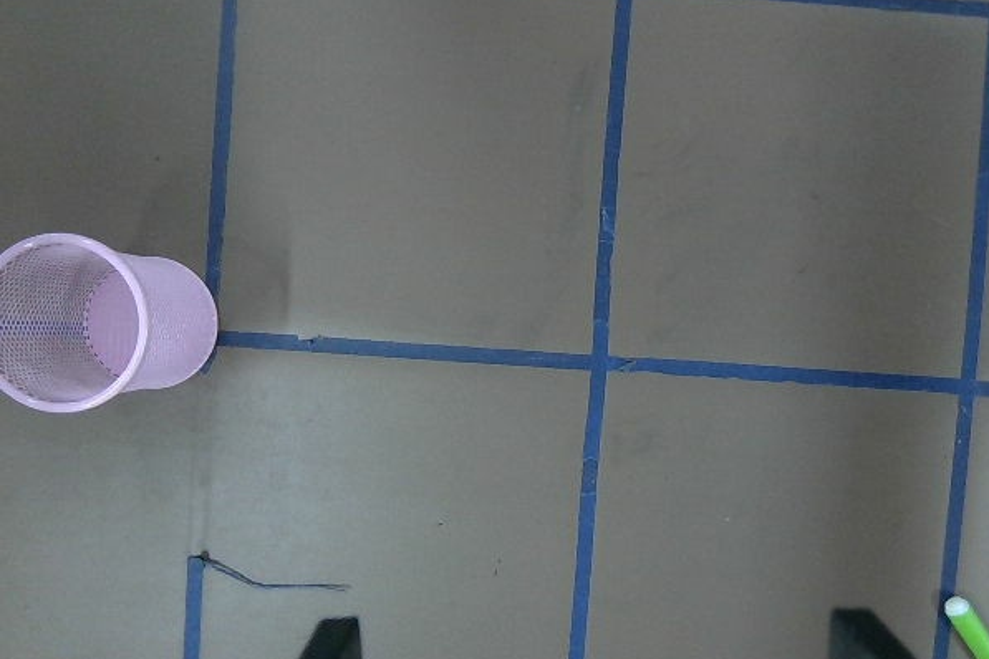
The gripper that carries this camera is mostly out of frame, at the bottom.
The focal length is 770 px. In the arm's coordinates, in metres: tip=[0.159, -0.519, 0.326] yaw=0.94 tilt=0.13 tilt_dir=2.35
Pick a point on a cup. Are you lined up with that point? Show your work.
Cup: pixel (100, 323)
Spot straight below the gripper: (544, 453)
Error right in the picture: about -0.274 m
Error up in the picture: about 0.088 m
Picture right, in the arm's axes = (cos(yaw), sin(yaw)) = (cos(0.94), sin(0.94)) = (0.590, 0.808)
Picture up, in the arm's axes = (-sin(yaw), cos(yaw)) = (-0.808, 0.590)
Move = error right * picture right + error up * picture up = -0.274 * (0.590, 0.808) + 0.088 * (-0.808, 0.590) = (-0.233, -0.169) m
Goal = tip + move = (0.159, -0.519) + (-0.233, -0.169) = (-0.074, -0.688) m
Length of the move = sqrt((-0.233)^2 + (-0.169)^2) = 0.288 m
Lined up (within 0.02 m)? 0.288 >= 0.02, so no
